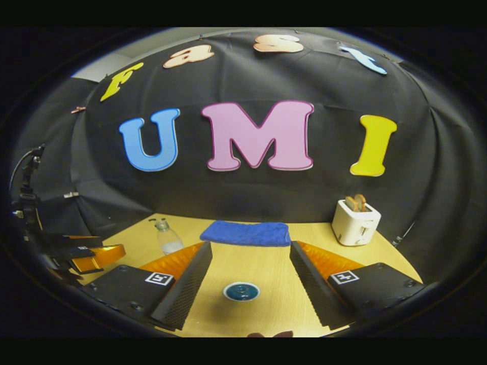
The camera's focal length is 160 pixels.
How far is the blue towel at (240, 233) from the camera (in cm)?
65.1
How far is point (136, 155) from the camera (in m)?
0.603
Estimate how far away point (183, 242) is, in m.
0.573
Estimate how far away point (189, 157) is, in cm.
60.7
